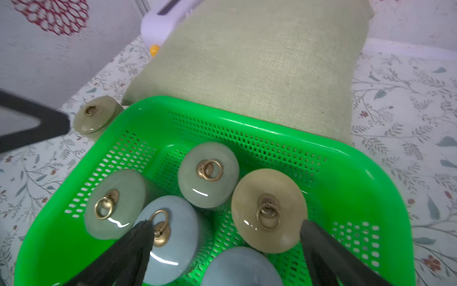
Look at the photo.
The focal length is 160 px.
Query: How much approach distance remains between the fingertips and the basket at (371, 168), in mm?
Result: ~78 mm
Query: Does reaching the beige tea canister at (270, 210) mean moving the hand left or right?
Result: right
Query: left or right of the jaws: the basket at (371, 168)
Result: right
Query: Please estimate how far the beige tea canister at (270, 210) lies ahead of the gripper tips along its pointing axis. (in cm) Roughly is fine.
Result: ~5 cm
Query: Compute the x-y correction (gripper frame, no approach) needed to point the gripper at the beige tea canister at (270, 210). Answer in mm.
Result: right: 42 mm and down: 41 mm
